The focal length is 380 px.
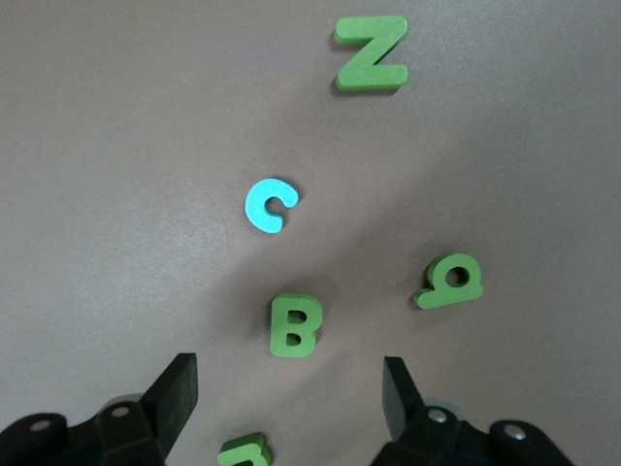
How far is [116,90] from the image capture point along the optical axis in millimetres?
175

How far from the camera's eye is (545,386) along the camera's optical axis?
0.199 m

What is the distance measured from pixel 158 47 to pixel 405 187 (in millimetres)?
133

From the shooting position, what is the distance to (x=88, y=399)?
0.649ft

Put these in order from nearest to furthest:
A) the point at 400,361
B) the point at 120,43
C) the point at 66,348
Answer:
the point at 400,361, the point at 120,43, the point at 66,348

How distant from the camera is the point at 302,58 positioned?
6.83 inches

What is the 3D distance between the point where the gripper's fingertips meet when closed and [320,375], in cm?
3.7

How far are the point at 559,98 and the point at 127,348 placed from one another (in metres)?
0.247

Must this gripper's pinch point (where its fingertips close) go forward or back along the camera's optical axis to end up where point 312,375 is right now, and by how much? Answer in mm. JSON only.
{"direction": "forward", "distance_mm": 33}

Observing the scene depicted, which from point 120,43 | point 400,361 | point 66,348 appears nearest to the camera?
point 400,361

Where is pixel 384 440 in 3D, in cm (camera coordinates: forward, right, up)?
(20.3, 3.9, -11.0)

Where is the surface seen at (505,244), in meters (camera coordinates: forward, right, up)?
(0.187, 0.096, -0.003)

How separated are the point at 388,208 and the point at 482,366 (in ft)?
0.323

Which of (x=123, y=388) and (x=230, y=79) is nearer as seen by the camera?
(x=230, y=79)

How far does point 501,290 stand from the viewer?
191 mm

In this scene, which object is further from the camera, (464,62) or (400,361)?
(464,62)

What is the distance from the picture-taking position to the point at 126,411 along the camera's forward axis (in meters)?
0.115

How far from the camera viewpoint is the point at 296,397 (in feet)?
0.652

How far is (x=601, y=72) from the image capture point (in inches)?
6.91

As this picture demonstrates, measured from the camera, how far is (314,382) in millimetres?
197

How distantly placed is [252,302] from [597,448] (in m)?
0.204

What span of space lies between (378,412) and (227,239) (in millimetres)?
121

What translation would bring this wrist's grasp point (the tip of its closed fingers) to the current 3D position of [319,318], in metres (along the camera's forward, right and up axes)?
(0.022, 0.013, 0.022)

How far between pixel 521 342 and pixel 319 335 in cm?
10.6

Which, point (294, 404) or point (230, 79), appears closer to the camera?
point (230, 79)

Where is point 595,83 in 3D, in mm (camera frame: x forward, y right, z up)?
(176, 133, 72)

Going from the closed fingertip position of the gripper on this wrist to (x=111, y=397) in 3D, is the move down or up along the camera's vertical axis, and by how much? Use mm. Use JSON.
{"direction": "down", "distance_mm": 23}
